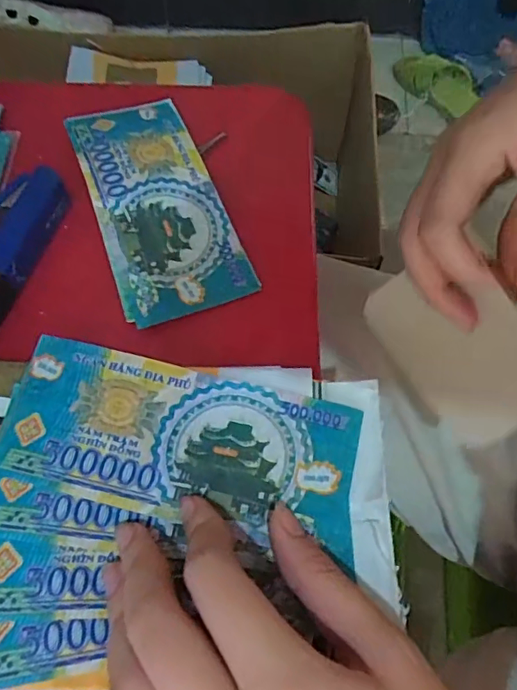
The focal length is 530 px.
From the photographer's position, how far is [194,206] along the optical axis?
0.28 metres

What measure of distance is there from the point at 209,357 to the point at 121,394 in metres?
0.04

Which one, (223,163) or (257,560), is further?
(223,163)

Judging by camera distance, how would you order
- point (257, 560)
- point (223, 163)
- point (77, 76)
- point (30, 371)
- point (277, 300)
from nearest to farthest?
point (257, 560) → point (30, 371) → point (277, 300) → point (223, 163) → point (77, 76)

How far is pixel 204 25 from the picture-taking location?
3.858 ft

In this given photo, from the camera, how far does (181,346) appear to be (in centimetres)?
24.5

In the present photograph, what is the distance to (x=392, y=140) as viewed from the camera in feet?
3.35

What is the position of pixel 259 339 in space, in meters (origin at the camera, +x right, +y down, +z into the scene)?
(0.000, -0.002, 0.246)

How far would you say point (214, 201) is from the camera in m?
0.28

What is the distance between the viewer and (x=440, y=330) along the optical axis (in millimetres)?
267

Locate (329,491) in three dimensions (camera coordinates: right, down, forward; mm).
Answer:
(28, 58, 210)

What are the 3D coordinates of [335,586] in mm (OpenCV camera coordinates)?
(25, 80, 176)

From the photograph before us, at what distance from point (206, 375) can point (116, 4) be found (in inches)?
47.68

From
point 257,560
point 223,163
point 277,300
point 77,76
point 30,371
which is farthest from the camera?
point 77,76

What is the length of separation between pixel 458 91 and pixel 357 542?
103.6cm

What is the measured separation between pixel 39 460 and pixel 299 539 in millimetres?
107

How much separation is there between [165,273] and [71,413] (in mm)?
83

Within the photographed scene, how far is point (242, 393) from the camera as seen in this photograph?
0.749 ft

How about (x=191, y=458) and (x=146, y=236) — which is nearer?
(x=191, y=458)

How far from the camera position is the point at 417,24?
1.11 meters

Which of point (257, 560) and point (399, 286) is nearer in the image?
point (257, 560)

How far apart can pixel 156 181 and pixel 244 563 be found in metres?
0.19

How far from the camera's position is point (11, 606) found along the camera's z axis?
191 millimetres
